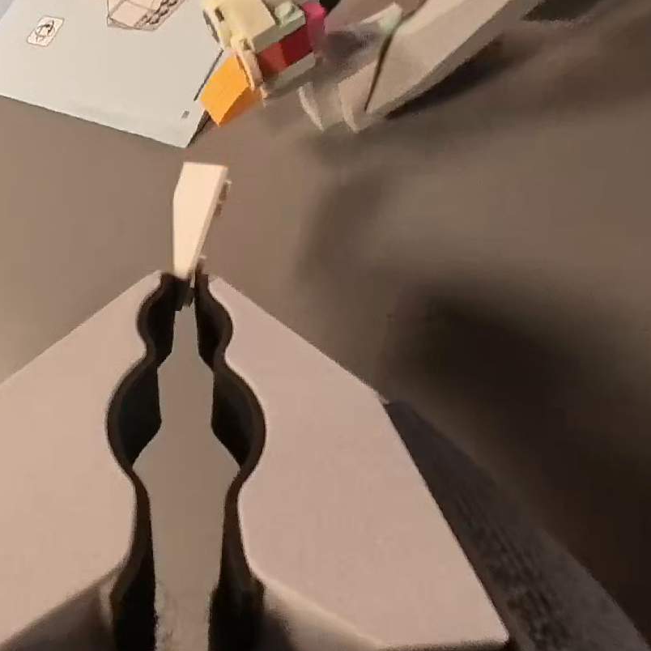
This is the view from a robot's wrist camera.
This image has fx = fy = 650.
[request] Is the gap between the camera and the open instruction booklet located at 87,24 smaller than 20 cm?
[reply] nope
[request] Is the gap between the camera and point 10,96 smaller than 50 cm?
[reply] yep
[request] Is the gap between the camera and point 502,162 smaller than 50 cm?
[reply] yep
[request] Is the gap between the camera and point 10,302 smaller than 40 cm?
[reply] yep
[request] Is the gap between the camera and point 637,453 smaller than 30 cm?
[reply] yep
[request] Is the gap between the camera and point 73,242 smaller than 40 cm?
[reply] yep
